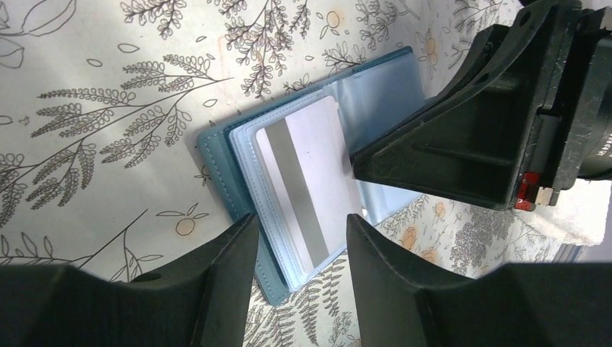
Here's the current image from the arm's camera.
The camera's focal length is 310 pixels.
Determine whether the point at 570,123 or the point at 347,307 is closer to the camera.
Answer:
point at 570,123
Find the depth of the point at 105,214. Give it in cm. Digits only.
Answer:
12.4
How far does the camera sit from the point at 311,205? Give it in cm. Digits only.
Answer:
17.1
depth from camera for the point at 396,295
Give it in cm. Digits only.
Answer:
6.7
Is the distance from the camera to the point at 522,105 smaller than the distance from the camera to the point at 82,89?
Answer:
No.
Distance, the point at 522,105 to the point at 105,214? Give it in cm. Digits only.
Answer:
19.6
What distance is there between the point at 347,307 and the point at 396,295? Give it in cm. Digits only.
Answer:
16.3
